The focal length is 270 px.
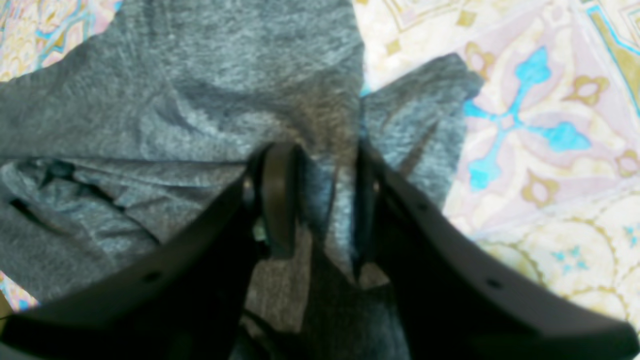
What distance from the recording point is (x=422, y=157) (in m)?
0.112

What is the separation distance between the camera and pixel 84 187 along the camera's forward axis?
0.169 meters

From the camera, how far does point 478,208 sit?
12.0 cm

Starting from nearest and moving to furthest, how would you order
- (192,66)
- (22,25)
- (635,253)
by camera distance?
(635,253)
(192,66)
(22,25)

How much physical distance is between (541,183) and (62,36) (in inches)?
14.15

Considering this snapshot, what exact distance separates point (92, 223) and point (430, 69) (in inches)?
7.90

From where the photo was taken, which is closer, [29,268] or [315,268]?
[315,268]

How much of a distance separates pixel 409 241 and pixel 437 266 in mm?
13

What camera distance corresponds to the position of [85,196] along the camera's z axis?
6.55 inches

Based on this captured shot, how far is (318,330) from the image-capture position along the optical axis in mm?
121

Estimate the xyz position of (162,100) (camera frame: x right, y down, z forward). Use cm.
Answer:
(-8.9, -4.5, 15.3)

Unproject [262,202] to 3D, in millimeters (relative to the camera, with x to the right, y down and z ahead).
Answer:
(-19, 7, 90)

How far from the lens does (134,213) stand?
157mm

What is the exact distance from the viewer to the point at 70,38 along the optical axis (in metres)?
0.229

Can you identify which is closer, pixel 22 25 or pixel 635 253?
pixel 635 253

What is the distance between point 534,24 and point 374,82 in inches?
2.85

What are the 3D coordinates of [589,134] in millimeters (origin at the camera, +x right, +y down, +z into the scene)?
(108, -18, 109)

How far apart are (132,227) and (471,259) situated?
172 mm

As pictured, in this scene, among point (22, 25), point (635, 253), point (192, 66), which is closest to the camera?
point (635, 253)

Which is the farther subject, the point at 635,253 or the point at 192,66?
the point at 192,66

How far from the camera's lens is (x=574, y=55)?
0.112 m

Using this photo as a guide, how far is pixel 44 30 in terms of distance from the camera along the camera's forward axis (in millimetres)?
243
